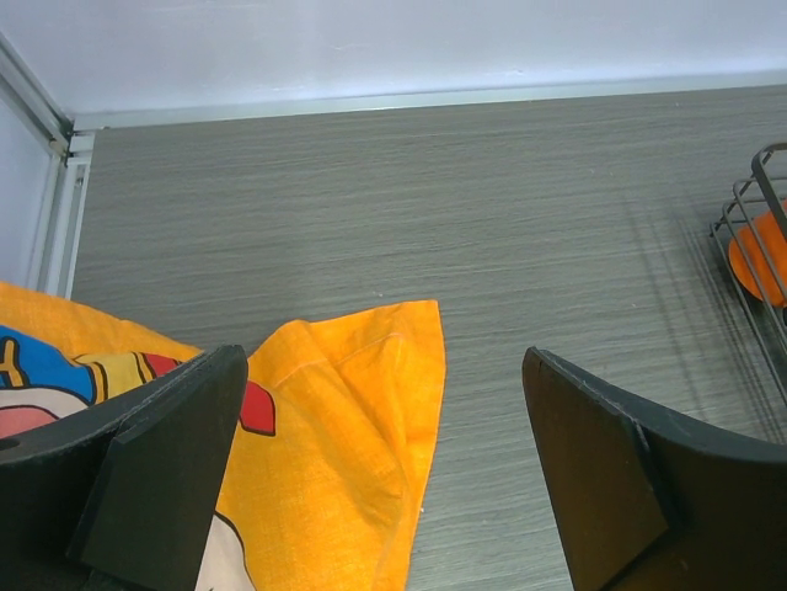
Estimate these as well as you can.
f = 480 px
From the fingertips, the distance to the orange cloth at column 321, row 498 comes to 6.6 in.
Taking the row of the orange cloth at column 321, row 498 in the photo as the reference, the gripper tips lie above it.
